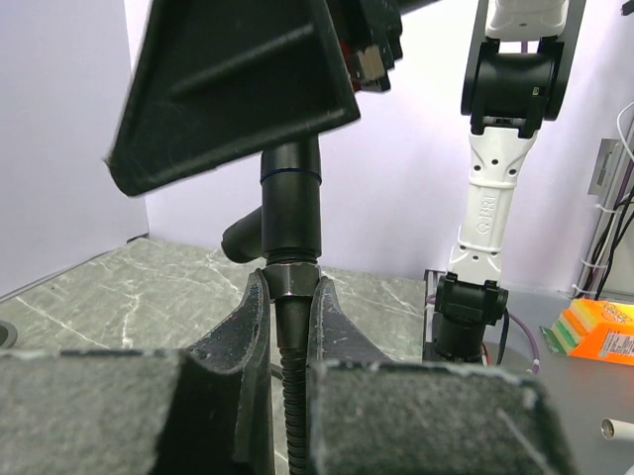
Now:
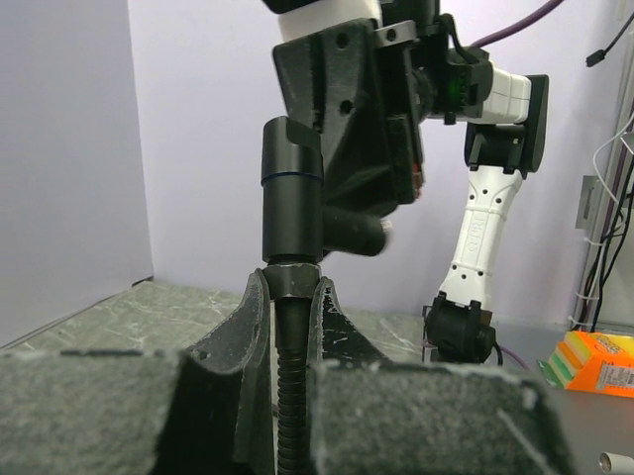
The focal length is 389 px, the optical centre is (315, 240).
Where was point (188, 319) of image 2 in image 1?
[185, 277]
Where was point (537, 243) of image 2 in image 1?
[547, 209]
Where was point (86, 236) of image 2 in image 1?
[78, 188]
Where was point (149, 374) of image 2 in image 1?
on the gripper
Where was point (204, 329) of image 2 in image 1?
[201, 288]
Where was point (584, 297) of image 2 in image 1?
[591, 265]
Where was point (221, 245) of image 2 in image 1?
[219, 203]
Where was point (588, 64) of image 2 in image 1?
[624, 12]
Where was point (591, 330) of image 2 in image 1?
[595, 298]
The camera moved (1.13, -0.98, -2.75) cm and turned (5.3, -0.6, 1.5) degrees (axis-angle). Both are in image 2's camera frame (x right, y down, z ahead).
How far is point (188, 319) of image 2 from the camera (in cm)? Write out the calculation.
Same point in image 1: (185, 277)
Lens distortion: small
Corrected for the turn = (185, 277) rotated by (-5.3, 0.6, -1.5) degrees = (189, 317)
Disparity in y = 317 − 319 = -2 px, too small to triangulate
Depth ≈ 80.3 cm
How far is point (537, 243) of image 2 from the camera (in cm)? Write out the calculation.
Same point in image 1: (547, 209)
Lens distortion: small
Corrected for the turn = (547, 209) rotated by (-5.3, 0.6, -1.5) degrees = (551, 239)
Disparity in x = 551 − 537 = 14 px
Pixels from centre = 551 − 315 = 236 px
Depth = (focal length × move right − pixels from centre × move ahead) ÷ disparity = (389 × 1.13 − 236 × (-2.75)) ÷ 14 = (439.57 − (-649)) ÷ 14 = 1088.57 ÷ 14 = 77.8 cm
